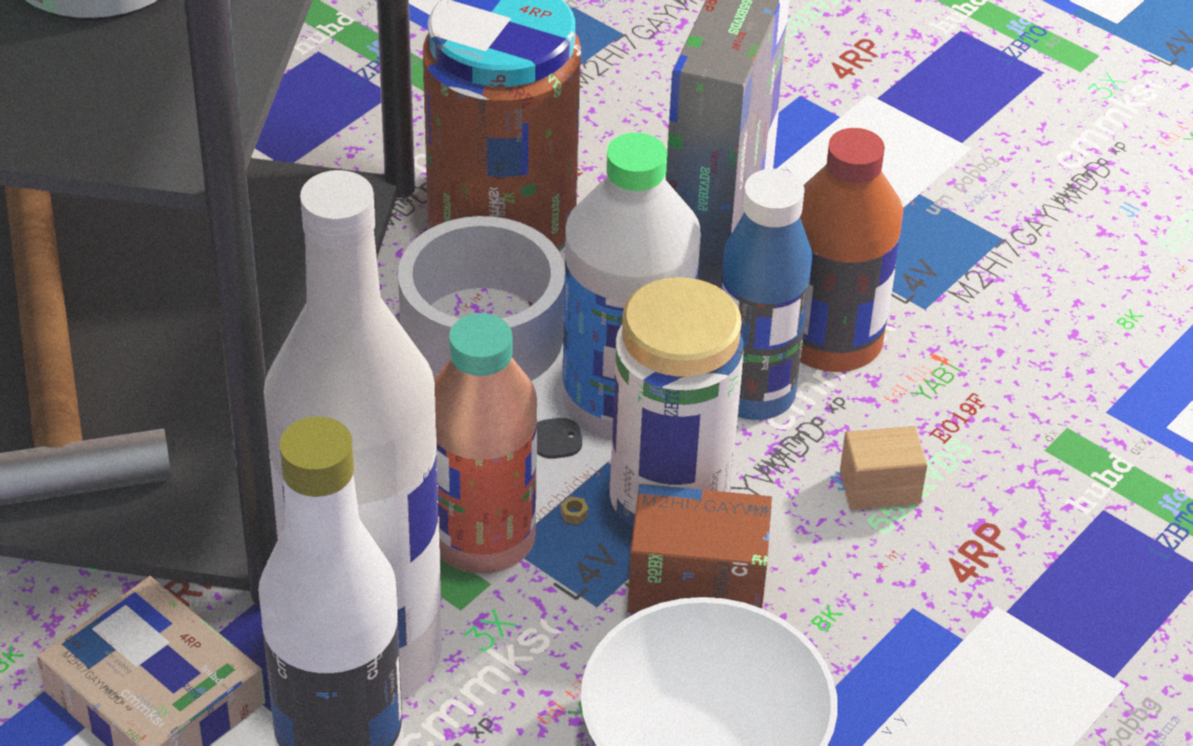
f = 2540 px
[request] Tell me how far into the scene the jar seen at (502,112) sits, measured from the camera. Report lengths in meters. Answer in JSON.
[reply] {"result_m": 1.38}
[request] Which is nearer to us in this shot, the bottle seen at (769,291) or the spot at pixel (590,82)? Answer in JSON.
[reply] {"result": "bottle seen at (769,291)"}
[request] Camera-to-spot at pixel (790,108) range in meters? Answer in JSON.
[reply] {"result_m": 1.57}
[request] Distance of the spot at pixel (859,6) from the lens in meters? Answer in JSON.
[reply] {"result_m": 1.65}
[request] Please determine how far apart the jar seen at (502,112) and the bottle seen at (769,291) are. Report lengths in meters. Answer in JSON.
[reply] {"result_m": 0.18}
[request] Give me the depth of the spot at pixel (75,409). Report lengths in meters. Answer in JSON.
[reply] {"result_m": 1.34}
